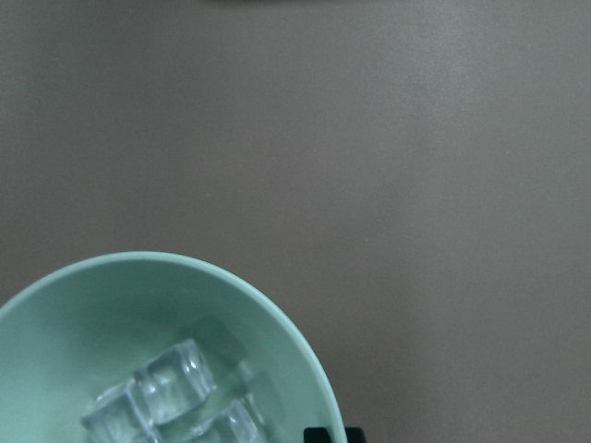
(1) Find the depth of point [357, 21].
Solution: 8.2in
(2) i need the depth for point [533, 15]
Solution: 8.1in
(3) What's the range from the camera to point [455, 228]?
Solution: 7.5in
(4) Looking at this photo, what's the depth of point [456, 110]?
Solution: 7.8in
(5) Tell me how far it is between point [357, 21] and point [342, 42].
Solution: 0.5in
